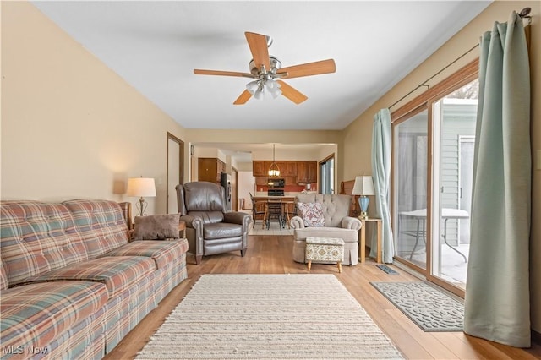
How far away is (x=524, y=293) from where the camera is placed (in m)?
1.65

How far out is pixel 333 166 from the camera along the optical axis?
23.7 feet

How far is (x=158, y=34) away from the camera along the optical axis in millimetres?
2426

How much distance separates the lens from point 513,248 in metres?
1.67

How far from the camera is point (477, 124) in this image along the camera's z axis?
6.46 ft

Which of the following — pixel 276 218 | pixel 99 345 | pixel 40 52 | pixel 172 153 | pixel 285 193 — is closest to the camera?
pixel 99 345

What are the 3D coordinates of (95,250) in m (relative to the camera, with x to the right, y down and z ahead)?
(-1.49, 0.60, 2.22)

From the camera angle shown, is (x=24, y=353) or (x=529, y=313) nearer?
(x=24, y=353)

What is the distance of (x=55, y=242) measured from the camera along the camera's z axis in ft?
6.25

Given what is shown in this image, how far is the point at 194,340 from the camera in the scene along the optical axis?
1.77m

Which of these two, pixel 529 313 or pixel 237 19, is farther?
pixel 237 19

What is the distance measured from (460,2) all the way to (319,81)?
1662 millimetres

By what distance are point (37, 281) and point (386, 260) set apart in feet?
12.3

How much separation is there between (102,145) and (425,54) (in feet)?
12.3

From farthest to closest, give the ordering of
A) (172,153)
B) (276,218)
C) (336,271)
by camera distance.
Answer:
(276,218) → (172,153) → (336,271)

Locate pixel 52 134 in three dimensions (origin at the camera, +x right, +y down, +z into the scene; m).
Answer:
(-1.94, -0.40, 2.32)

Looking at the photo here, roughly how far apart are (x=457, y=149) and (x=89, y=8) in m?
3.82

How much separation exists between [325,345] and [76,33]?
11.0 ft

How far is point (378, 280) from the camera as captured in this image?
3016mm

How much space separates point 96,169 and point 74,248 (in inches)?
46.9

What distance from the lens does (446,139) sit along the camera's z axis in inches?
117

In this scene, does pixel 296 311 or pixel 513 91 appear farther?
pixel 296 311

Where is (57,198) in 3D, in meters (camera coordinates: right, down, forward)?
(-1.96, 0.17, 2.41)
